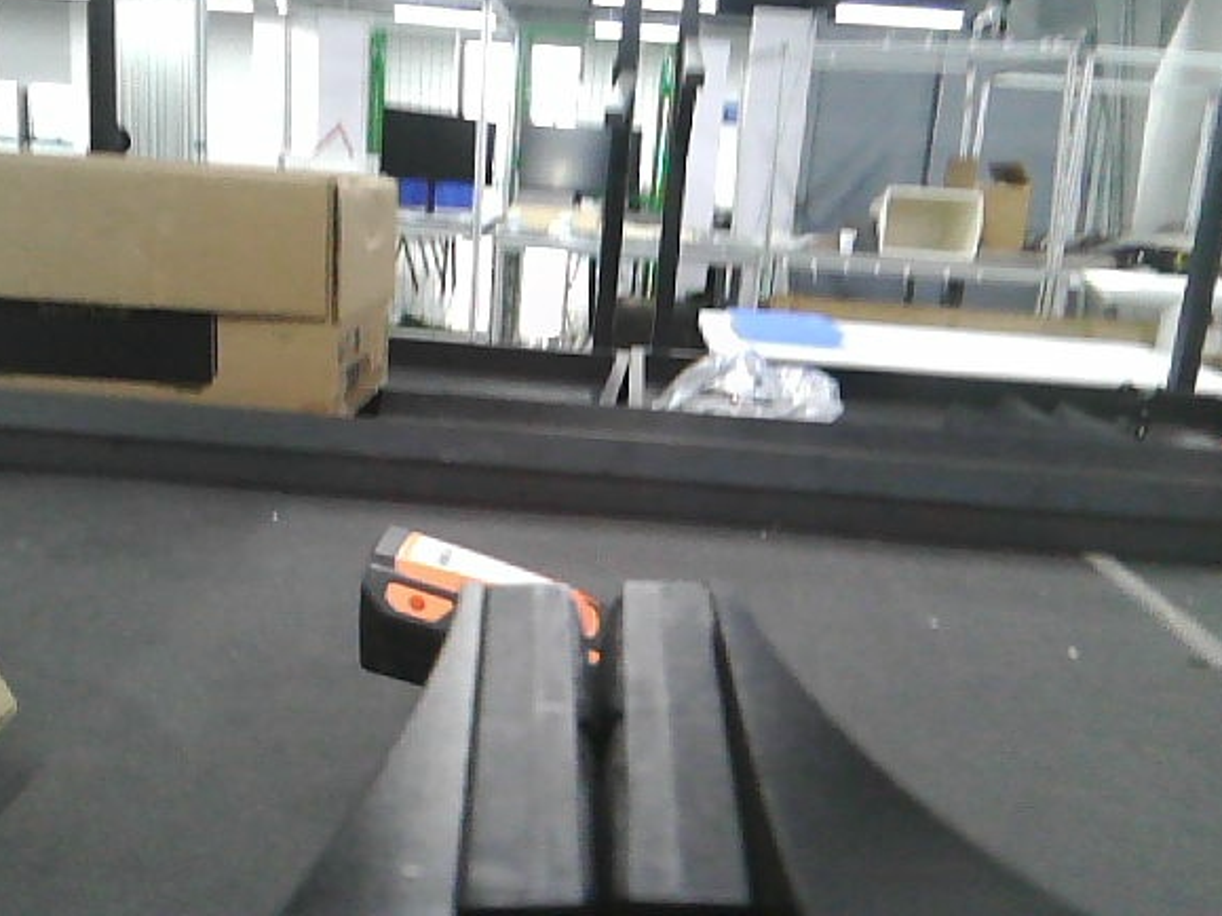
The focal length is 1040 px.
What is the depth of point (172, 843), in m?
0.512
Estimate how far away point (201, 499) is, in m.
0.965
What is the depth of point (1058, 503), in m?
0.965
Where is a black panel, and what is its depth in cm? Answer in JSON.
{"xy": [89, 340], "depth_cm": 101.6}
